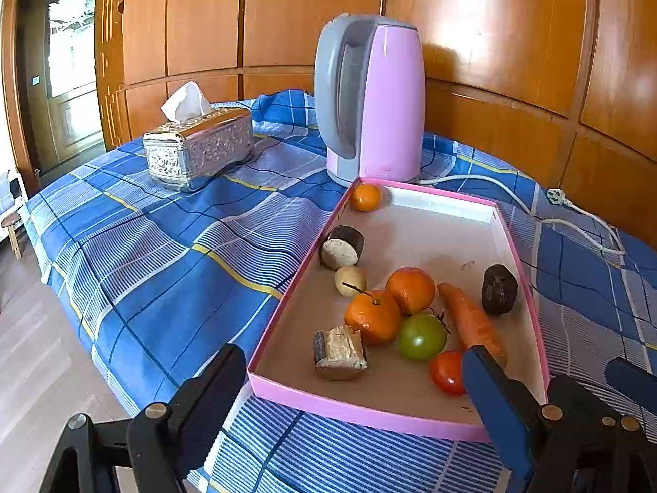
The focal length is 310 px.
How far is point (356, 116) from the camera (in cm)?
35.0
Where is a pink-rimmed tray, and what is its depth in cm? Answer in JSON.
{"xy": [448, 234], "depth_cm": 33.9}
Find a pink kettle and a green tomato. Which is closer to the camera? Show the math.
Pink kettle: pixel (368, 71), depth ≈ 31.8 cm
Green tomato: pixel (423, 336), depth ≈ 19.0 cm
Depths: 19.0 < 31.8
Closer to the camera: green tomato
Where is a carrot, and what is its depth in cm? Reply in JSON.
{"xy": [473, 327], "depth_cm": 19.9}
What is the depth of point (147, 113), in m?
0.88
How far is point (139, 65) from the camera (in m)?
0.77
